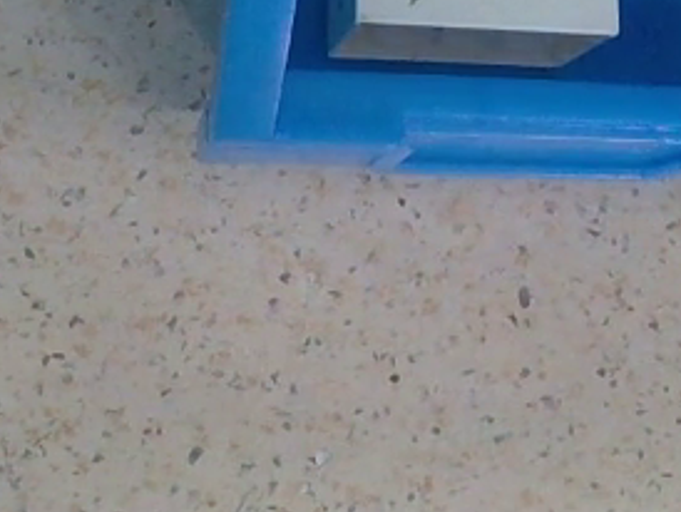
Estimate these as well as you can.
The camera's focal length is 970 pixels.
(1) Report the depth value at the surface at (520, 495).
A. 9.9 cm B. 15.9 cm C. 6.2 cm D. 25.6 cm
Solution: D
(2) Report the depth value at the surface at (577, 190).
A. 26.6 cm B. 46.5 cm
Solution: A
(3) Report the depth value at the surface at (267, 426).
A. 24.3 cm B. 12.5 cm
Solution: A
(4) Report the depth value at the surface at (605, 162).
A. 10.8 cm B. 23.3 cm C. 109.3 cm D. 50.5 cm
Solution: B
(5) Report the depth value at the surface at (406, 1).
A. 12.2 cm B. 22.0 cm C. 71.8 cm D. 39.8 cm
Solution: B
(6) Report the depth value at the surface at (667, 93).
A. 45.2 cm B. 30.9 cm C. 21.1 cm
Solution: C
